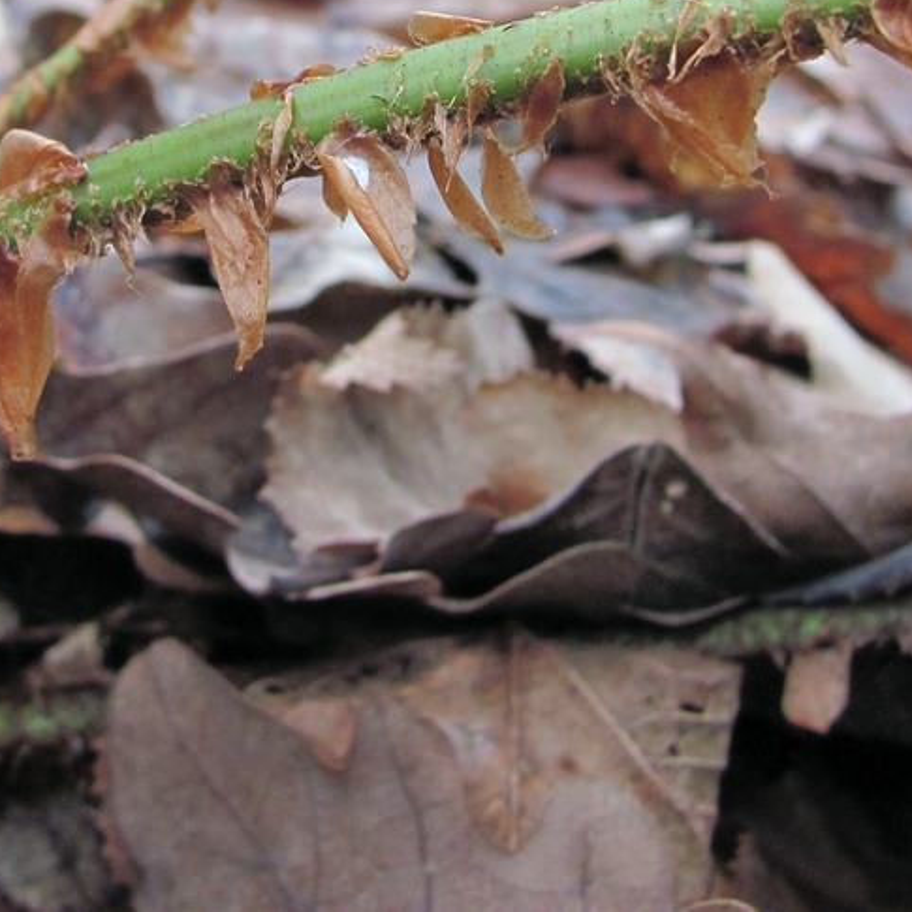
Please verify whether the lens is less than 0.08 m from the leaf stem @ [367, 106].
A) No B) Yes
A
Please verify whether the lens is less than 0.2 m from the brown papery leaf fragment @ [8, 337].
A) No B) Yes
B
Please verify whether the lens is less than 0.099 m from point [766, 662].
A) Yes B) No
B
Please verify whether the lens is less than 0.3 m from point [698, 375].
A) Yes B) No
A
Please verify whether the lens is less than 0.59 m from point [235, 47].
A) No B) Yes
B
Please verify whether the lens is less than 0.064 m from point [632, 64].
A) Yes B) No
B
